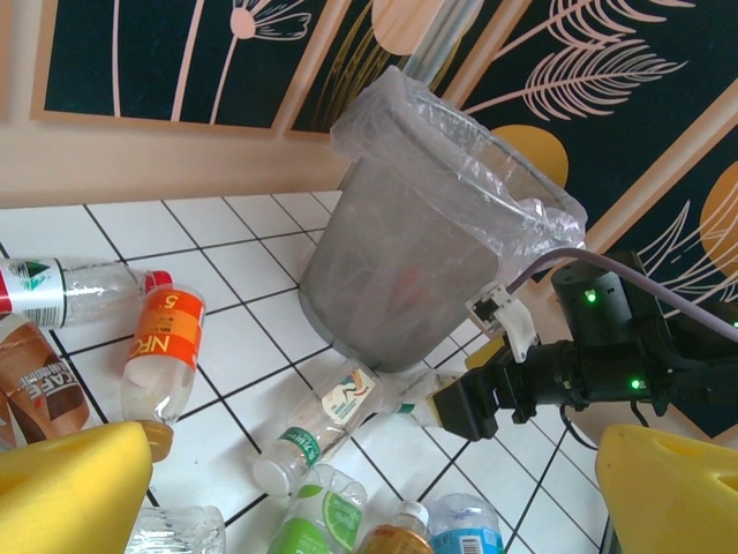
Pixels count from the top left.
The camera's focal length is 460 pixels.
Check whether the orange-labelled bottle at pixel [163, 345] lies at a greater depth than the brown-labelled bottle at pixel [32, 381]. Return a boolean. true
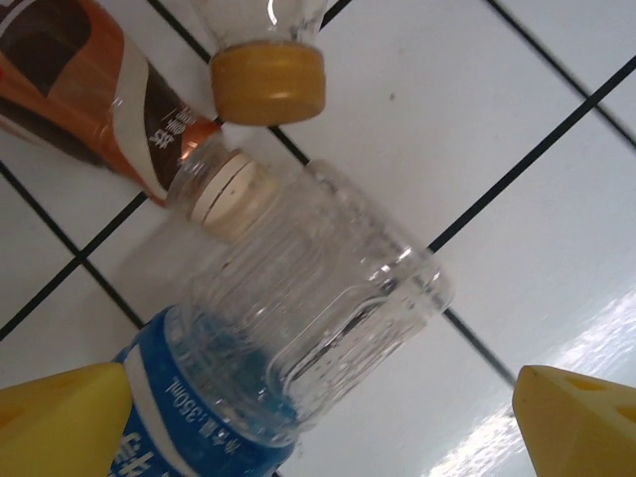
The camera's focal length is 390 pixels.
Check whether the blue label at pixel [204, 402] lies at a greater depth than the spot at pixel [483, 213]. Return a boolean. false
